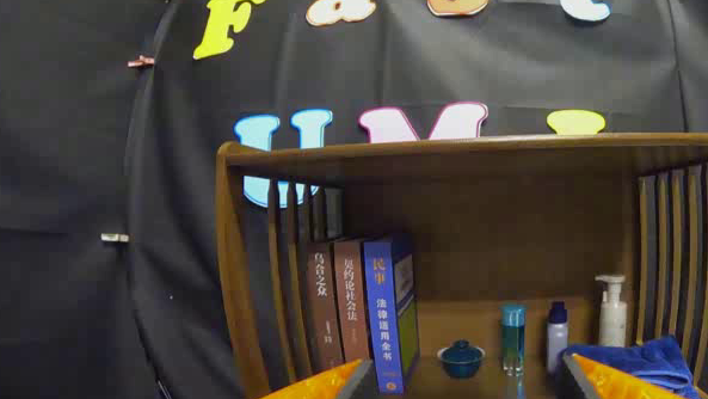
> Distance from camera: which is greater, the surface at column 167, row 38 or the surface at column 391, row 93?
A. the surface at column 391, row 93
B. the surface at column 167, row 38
B
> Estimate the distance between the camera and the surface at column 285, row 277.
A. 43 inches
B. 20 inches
B
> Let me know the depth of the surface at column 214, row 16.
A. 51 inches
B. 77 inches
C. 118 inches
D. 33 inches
A
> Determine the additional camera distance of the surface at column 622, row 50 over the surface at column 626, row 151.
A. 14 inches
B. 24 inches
B
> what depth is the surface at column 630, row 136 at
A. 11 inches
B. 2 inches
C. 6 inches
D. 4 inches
A
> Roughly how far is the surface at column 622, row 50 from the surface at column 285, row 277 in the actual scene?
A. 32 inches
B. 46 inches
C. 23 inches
B
